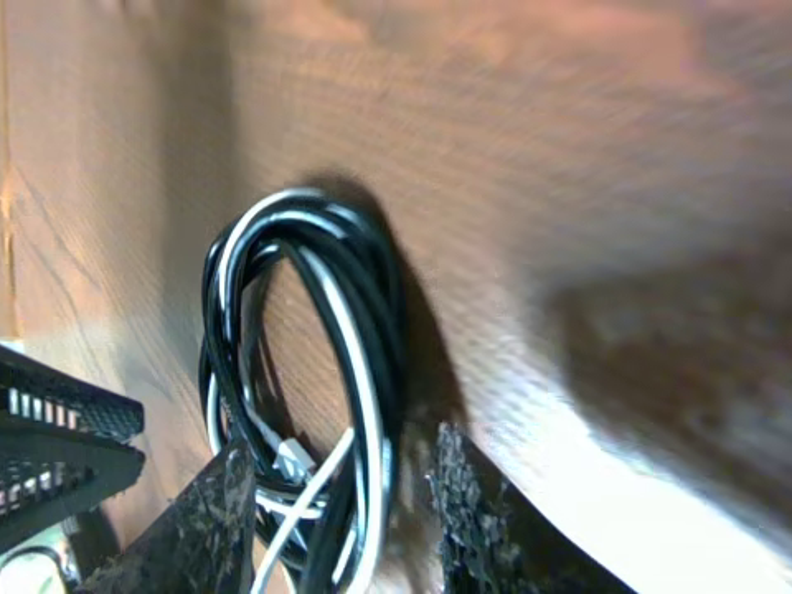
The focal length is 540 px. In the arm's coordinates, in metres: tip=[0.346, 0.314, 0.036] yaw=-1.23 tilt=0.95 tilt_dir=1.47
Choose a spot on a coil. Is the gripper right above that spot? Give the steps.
Coil: at (370, 332)
Where the gripper would land: (478, 441)
Error right in the image: about -0.024 m
Error up in the image: about 0.023 m
Image right, in the arm's axes = (cos(yaw), sin(yaw)) = (cos(-1.23), sin(-1.23)) = (0.334, -0.942)
Image up, in the arm's axes = (-sin(yaw), cos(yaw)) = (0.942, 0.334)
Move = error right * image right + error up * image up = -0.024 * (0.334, -0.942) + 0.023 * (0.942, 0.334) = (0.014, 0.030) m
Goal = tip + move = (0.346, 0.314) + (0.014, 0.030) = (0.360, 0.344) m
Length of the move = sqrt(0.014^2 + 0.030^2) = 0.033 m
Lined up (within 0.02 m)? 0.033 >= 0.02, so no
